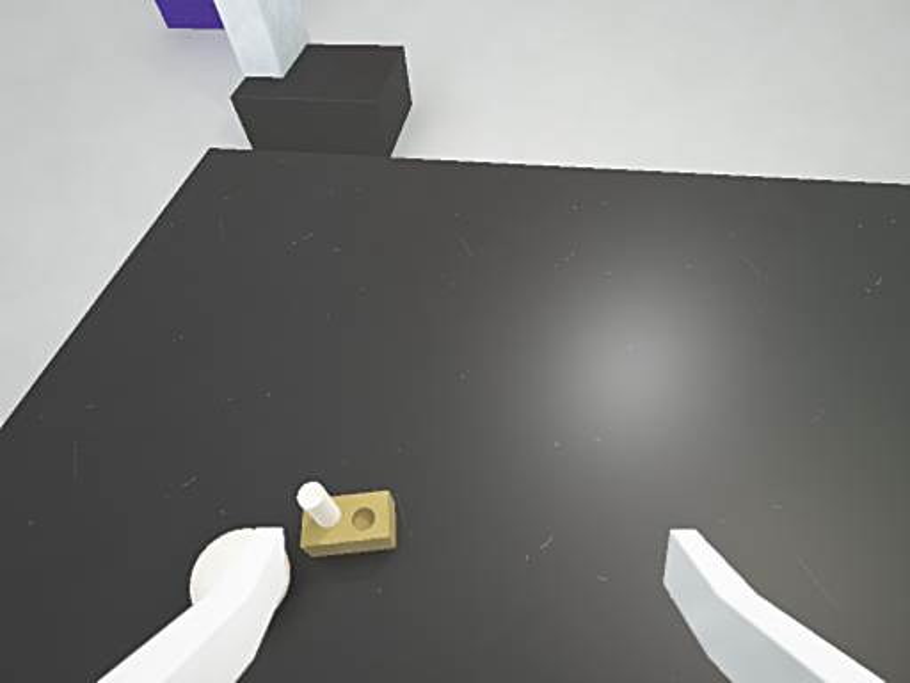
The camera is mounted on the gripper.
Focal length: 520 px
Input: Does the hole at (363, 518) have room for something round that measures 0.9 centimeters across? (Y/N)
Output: Y.
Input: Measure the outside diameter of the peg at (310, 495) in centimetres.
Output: 1.7
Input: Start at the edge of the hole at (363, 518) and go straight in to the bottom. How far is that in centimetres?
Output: 0.7
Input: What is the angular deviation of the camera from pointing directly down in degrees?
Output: 36
